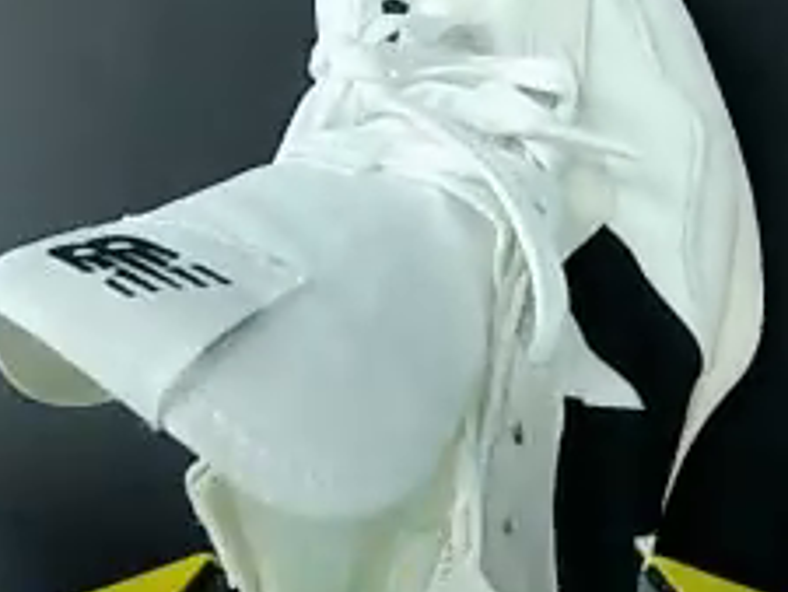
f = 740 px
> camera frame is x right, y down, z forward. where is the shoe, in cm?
(0.1, 0.7, 10.3)
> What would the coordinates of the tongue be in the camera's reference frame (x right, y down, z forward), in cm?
(-1.7, 0.3, 9.0)
